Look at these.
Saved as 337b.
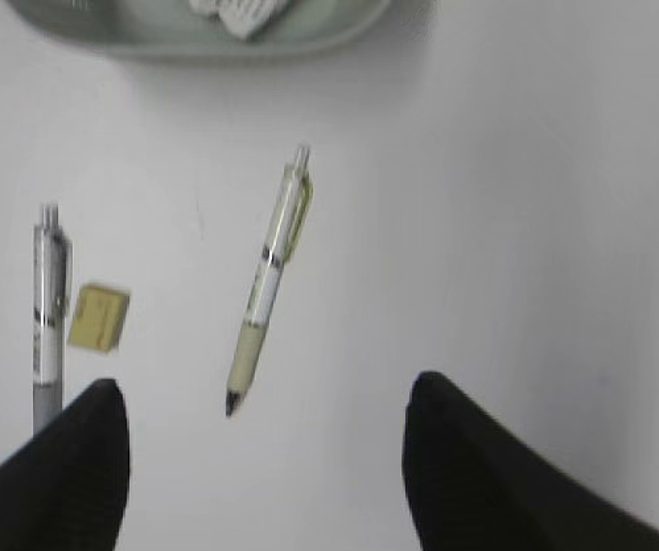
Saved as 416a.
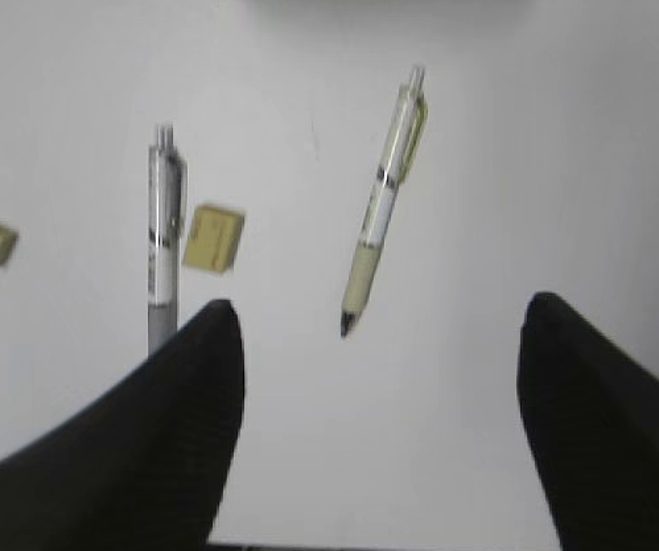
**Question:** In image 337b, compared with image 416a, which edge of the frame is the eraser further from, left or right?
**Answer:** Right

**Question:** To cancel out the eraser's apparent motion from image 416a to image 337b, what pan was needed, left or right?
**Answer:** Left

